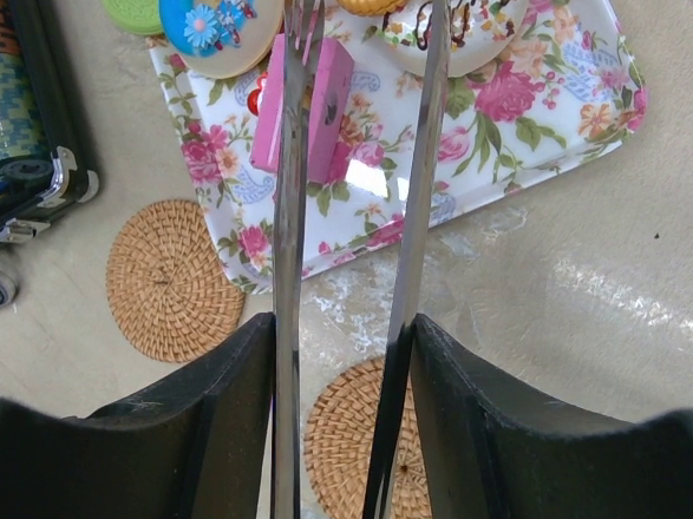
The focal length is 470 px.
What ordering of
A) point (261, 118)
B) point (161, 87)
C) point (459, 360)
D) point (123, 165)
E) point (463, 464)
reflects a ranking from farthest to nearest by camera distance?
point (123, 165), point (161, 87), point (261, 118), point (459, 360), point (463, 464)

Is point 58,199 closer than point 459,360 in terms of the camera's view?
No

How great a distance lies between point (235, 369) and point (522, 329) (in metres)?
0.16

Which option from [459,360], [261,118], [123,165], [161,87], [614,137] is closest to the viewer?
[459,360]

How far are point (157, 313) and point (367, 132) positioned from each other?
16.4 centimetres

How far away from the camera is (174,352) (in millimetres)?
277

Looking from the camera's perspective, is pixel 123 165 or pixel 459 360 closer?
pixel 459 360

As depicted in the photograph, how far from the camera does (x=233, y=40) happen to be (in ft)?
0.76

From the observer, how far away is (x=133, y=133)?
0.959ft

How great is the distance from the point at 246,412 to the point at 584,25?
0.692ft

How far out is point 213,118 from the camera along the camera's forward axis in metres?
0.27

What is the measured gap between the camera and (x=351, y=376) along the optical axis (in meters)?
0.24

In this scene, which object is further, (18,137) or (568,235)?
(18,137)

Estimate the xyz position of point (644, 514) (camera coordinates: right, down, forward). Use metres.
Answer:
(0.025, 0.021, 0.038)

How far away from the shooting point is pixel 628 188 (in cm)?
20.1

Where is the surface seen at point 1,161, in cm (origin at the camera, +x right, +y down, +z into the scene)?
(-20.0, -5.7, 26.7)

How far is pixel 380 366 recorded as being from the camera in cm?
23.5

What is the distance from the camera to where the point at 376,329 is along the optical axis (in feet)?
0.79

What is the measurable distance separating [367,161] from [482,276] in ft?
0.27

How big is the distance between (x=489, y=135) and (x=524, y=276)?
2.69 inches

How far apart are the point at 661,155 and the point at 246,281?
0.20 m

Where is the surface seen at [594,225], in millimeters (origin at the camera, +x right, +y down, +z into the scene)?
(110, -15, 206)

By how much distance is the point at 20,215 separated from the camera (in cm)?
27.7
